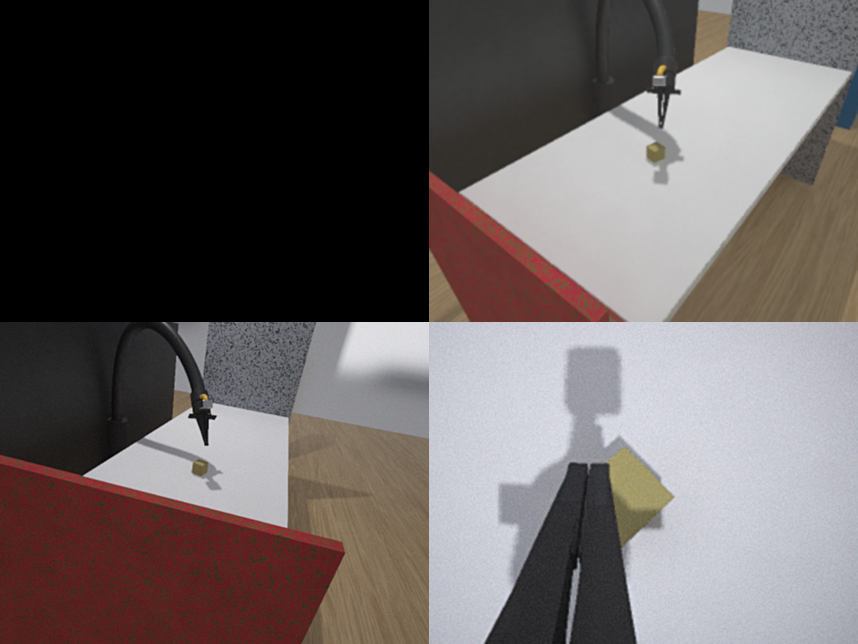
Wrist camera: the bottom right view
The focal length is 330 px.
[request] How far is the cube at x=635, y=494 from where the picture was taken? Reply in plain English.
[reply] In camera coordinates, the cube at x=635, y=494 has a depth of 170mm.
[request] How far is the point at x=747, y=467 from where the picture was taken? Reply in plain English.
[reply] In camera coordinates, the point at x=747, y=467 has a depth of 218mm.
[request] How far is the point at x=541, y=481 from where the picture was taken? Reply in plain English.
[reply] In camera coordinates, the point at x=541, y=481 has a depth of 204mm.
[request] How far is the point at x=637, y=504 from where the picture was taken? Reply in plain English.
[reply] In camera coordinates, the point at x=637, y=504 has a depth of 169mm.
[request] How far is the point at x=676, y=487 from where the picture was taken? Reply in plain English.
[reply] In camera coordinates, the point at x=676, y=487 has a depth of 211mm.
